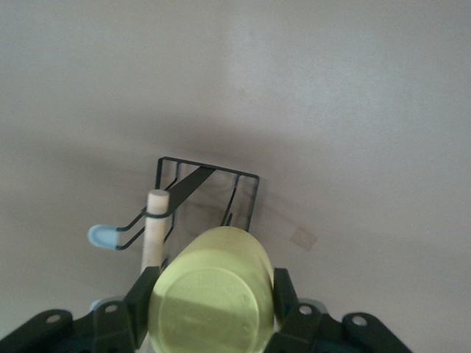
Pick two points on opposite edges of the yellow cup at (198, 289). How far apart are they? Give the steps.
True size: about 5.4 cm
Opposite edges: (153, 289), (272, 289)
Size in pixels = 272 - 153 = 119 px
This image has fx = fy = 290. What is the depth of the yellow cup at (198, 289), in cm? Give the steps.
Distance from the camera = focal length * true size / size in pixels = 290 * 5.4 / 119 = 13.2 cm
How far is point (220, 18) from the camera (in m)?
0.325
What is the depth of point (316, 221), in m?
0.361
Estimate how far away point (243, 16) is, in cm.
32.1
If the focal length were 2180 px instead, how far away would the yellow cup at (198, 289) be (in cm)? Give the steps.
Distance from the camera = focal length * true size / size in pixels = 2180 * 5.4 / 119 = 98.9 cm
